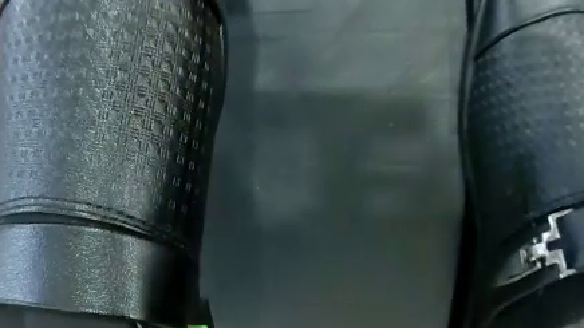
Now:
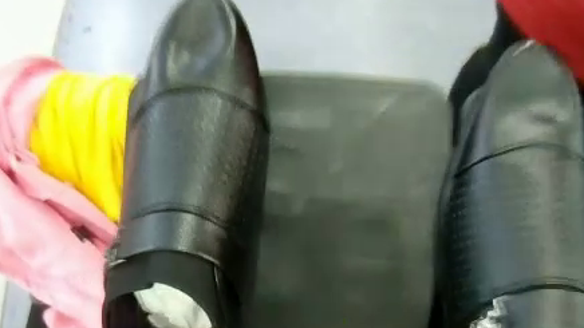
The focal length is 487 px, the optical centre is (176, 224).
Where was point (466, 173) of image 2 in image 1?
[488, 52]
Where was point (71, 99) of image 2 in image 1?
hidden
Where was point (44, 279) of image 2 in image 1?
hidden
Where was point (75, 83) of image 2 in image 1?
hidden
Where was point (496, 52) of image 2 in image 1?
out of view
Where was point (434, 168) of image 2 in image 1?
[449, 46]
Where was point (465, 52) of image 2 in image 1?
out of view
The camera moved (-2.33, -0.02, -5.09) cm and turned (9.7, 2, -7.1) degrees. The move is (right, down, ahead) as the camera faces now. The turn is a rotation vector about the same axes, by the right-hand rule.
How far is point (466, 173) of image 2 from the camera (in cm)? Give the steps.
Same point in image 1: (488, 52)
Lens distortion: too large to triangulate
Depth ≈ 23.4 cm
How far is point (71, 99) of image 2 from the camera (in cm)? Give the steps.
Same point in image 1: hidden, so can't triangulate
Depth ≈ 66.5 cm
